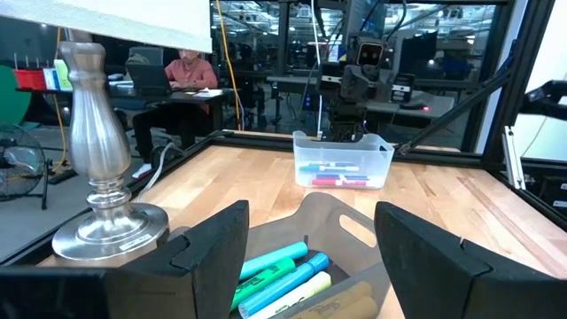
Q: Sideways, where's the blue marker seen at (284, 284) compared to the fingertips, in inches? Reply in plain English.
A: That's 0.5 inches to the left.
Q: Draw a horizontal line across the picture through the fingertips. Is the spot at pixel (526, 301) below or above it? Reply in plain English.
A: In the picture, the spot at pixel (526, 301) is below the fingertips.
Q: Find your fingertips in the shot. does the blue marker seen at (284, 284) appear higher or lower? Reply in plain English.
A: The blue marker seen at (284, 284) is lower in the shot.
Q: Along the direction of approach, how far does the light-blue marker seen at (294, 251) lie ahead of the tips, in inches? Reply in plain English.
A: The light-blue marker seen at (294, 251) is 7.7 inches ahead.
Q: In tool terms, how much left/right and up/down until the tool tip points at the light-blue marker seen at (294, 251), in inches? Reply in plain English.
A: I'd say 0.0 inches to the left and 6.6 inches down.
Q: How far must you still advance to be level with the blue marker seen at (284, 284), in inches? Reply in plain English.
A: 5.7 inches more.
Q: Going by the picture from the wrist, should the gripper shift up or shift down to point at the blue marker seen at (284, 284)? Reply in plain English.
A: Go down to aim at the blue marker seen at (284, 284).
